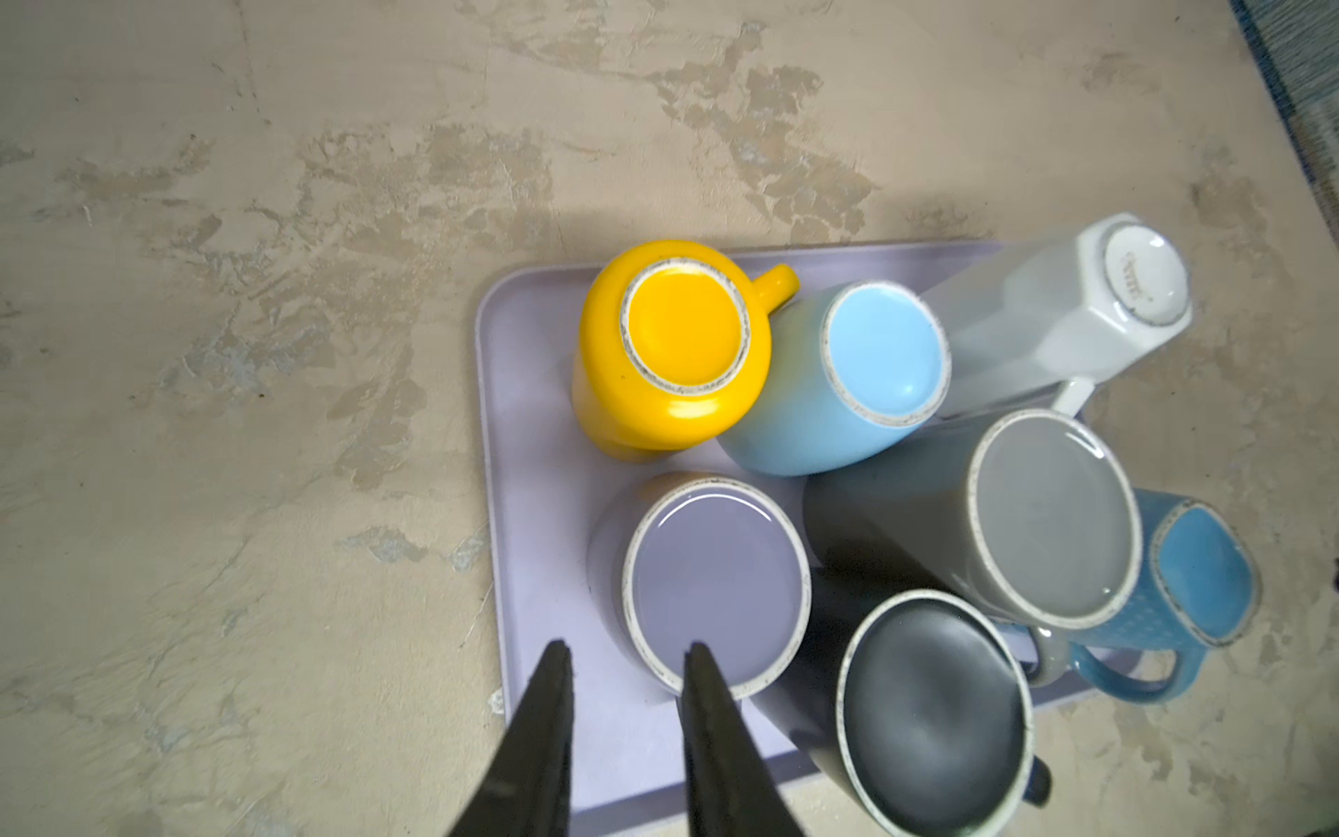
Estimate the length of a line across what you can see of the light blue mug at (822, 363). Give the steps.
Actual size ≈ 7.0 cm
Endpoints: (796, 303), (863, 459)
Size in the image = √((863 - 796)² + (459 - 303)²) = 170 px
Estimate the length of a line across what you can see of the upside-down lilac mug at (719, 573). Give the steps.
Actual size ≈ 7.4 cm
Endpoints: (627, 640), (791, 522)
Size in the image = √((791 - 627)² + (640 - 522)²) = 202 px
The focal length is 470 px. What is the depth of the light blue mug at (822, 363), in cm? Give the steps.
Distance = focal length × actual size / size in the image = 470 × 7.0 / 170 = 19.4 cm
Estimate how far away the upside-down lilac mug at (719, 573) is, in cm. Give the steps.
Distance = focal length × actual size / size in the image = 470 × 7.4 / 202 = 17.2 cm
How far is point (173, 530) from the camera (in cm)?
22.4
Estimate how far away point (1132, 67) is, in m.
0.411
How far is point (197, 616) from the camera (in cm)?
21.9
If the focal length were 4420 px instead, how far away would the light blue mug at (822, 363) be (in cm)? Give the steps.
Distance = focal length × actual size / size in the image = 4420 × 7.0 / 170 = 182.0 cm
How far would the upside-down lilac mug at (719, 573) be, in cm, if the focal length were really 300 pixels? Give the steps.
Distance = focal length × actual size / size in the image = 300 × 7.4 / 202 = 11.0 cm
